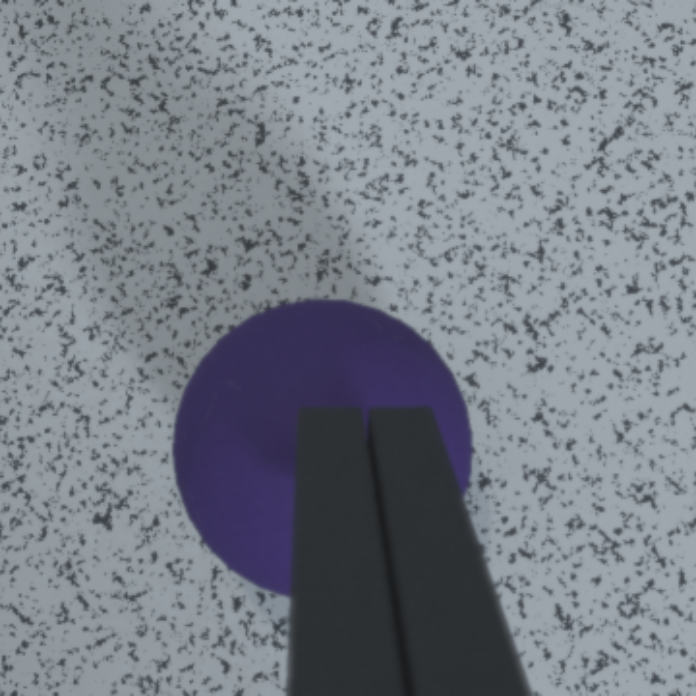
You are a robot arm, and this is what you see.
**The ball vs the surface at (x=397, y=211), closer to tool tip?**
The ball.

